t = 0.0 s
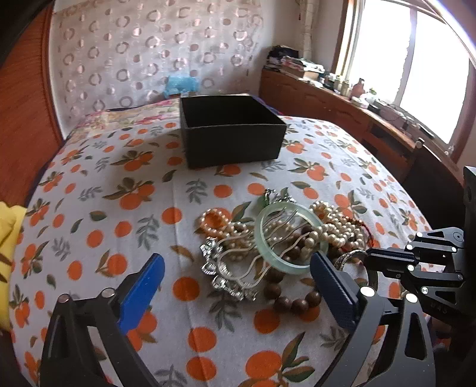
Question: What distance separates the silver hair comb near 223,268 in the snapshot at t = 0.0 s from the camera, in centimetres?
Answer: Close to 13.9 centimeters.

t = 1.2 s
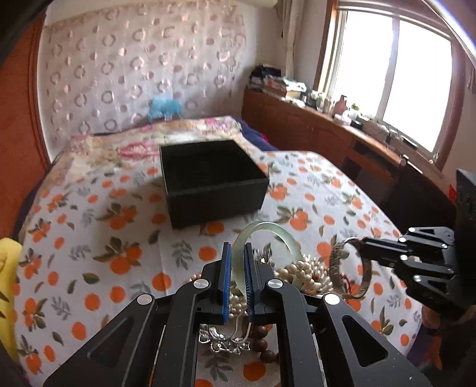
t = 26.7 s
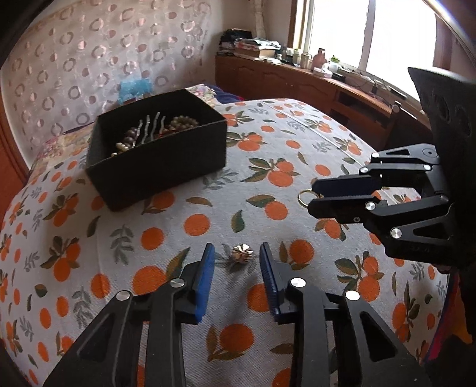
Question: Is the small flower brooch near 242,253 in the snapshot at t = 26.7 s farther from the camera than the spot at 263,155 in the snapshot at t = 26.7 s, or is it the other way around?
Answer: It would be the spot at 263,155 in the snapshot at t = 26.7 s.

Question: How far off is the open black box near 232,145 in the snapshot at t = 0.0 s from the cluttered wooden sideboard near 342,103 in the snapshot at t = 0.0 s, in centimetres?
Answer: About 139.9 centimeters.

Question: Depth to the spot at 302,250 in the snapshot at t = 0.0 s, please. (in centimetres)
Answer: That's 15.1 centimeters.

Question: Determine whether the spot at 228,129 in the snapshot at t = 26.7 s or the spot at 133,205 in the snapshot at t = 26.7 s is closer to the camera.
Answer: Looks like the spot at 133,205 in the snapshot at t = 26.7 s.

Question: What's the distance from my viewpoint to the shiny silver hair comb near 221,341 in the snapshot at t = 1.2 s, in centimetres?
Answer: 13.1 centimeters from the camera.

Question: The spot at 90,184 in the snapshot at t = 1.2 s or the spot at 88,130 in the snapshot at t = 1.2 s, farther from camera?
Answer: The spot at 88,130 in the snapshot at t = 1.2 s, by depth.

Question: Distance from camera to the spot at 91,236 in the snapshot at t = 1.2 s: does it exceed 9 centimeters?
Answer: yes

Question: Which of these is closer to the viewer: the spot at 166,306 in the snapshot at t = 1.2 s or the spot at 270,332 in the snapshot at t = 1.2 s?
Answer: The spot at 166,306 in the snapshot at t = 1.2 s is nearer the lens.

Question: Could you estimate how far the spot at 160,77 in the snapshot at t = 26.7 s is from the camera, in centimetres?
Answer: The depth is 149.6 centimeters.

